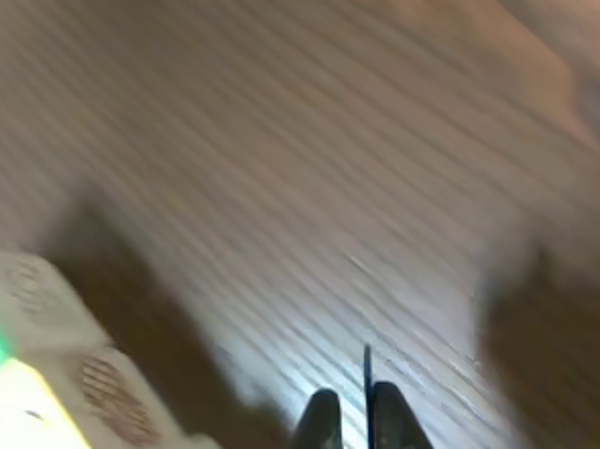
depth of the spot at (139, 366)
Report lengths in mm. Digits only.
155

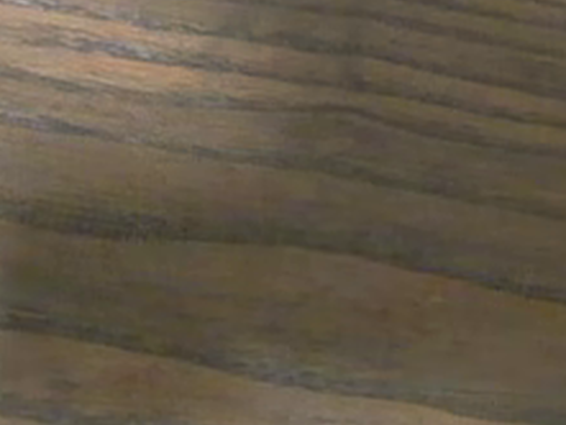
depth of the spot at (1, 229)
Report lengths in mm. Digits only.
146

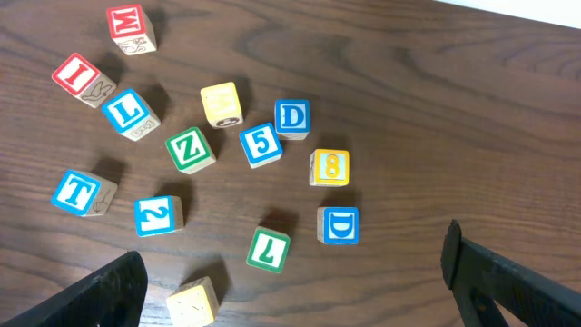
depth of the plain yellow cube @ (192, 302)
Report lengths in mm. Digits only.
232

